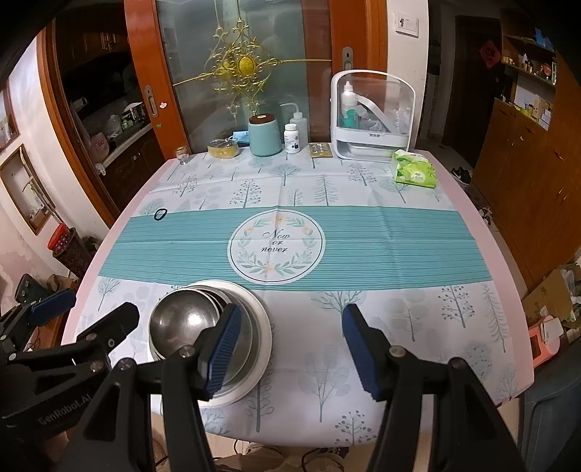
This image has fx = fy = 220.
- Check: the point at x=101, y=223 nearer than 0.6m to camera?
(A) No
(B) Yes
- A
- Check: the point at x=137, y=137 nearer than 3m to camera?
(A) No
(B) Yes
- B
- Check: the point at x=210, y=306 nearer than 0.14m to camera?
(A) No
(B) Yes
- A
